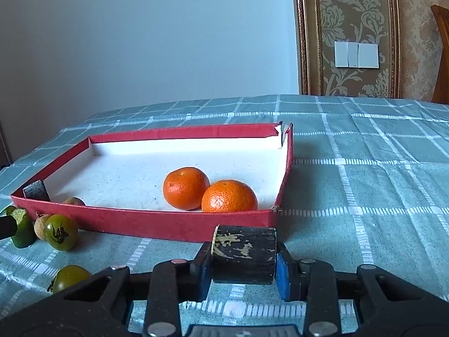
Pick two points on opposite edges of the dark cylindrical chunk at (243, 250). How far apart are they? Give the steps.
Real size ≈ 2.8 cm
Edge pixels: (242, 284), (245, 226)
Apparent size = √((245 − 242)² + (284 − 226)²) = 58 px
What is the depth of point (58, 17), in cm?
69.7
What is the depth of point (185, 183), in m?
0.247
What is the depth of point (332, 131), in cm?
41.9
